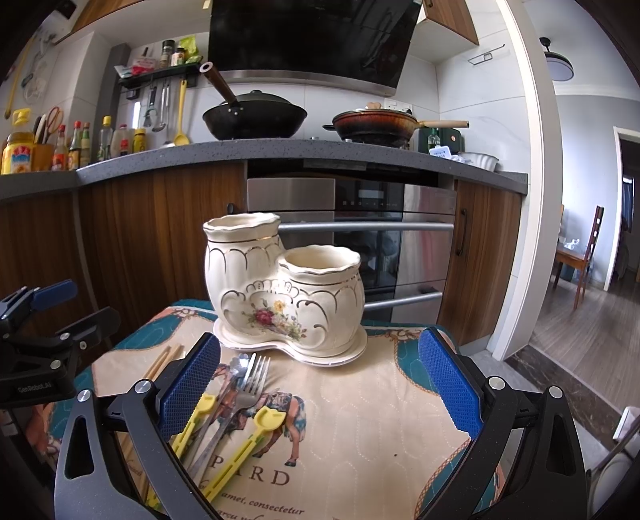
the surface at [317, 52] depth:
766 mm
the surface at [367, 288] depth:
654 mm
Distance (the surface at [317, 52], the surface at [150, 134]):
805 mm
the surface at [150, 362] depth value:
227 mm
Euclidean the surface at [499, 106]–the surface at [233, 100]:
1085 mm
depth to the surface at [233, 100]:
519 mm
farthest of the surface at [373, 202] and the surface at [150, 134]:
The surface at [150, 134]
